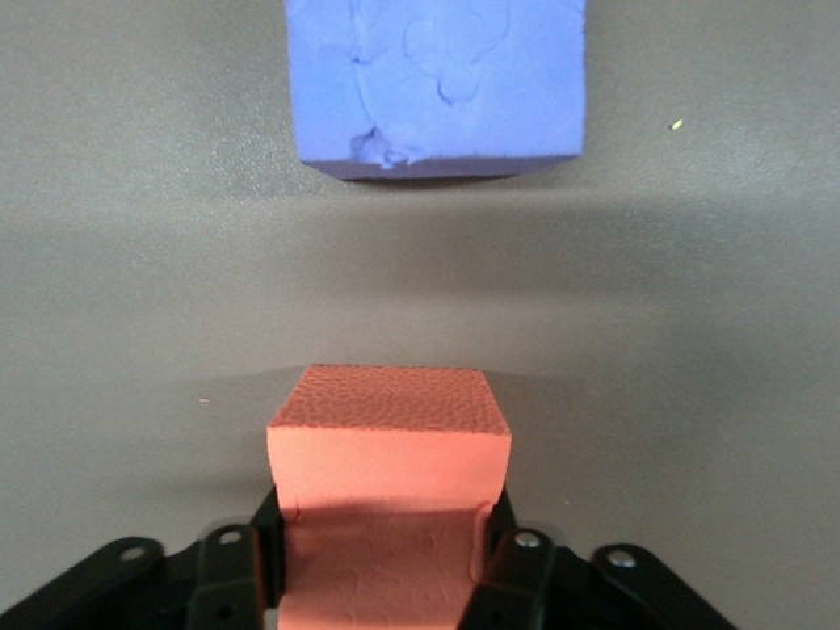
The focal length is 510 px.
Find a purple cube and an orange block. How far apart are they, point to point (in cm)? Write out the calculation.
Purple cube: at (441, 79), depth ≈ 10.5 cm
Orange block: at (390, 440), depth ≈ 12.8 cm
Difference in the image plane ≈ 8.1 cm
Depth difference = 12.8 − 10.5 = 2.3 cm
Distance = √(difference in the image plane² + depth difference²) = √(8.1² + 2.3²) = 8.4 cm
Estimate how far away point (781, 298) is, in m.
0.18
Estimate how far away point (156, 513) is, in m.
0.19
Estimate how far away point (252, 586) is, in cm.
9.1
